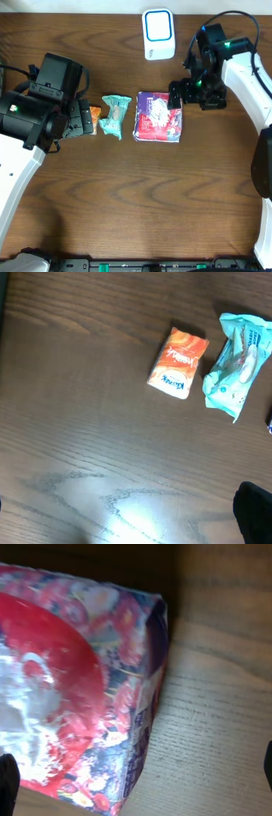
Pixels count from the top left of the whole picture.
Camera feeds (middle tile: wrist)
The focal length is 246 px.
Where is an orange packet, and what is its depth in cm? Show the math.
Pixel: (178, 362)
Endpoints: (165, 393), (189, 333)
Span in pixels = √((189 − 165)² + (393 − 333)²) = 65 px
Physical span ≈ 7.4 cm
Depth = focal length × physical span / span in pixels = 246 × 7.4 / 65 = 28.0 cm
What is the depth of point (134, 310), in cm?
32.3
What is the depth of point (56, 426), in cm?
33.6
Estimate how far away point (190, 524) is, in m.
0.320
